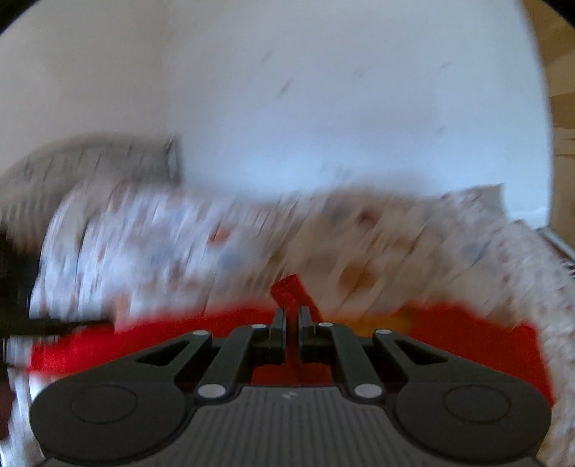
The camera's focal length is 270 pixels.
The estimated depth of pixel 391,310 from the camera is 327 millimetres.
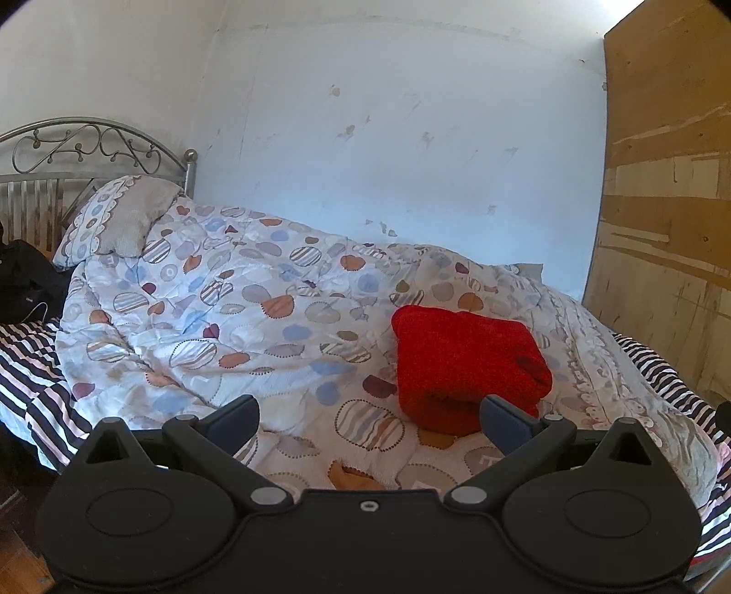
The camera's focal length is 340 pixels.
The estimated depth of pixel 183,370 from the camera is 463 millimetres.
